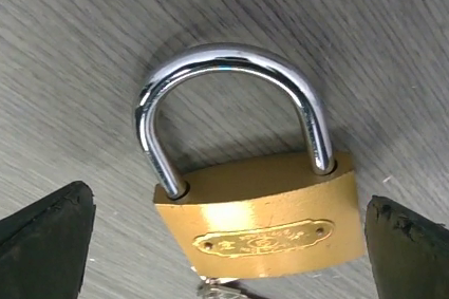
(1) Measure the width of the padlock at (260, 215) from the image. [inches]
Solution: About 2 in
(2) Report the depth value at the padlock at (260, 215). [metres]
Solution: About 0.15 m
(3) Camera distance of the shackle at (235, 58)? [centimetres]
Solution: About 12 cm
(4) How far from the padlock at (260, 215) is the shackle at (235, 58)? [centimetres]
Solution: About 5 cm
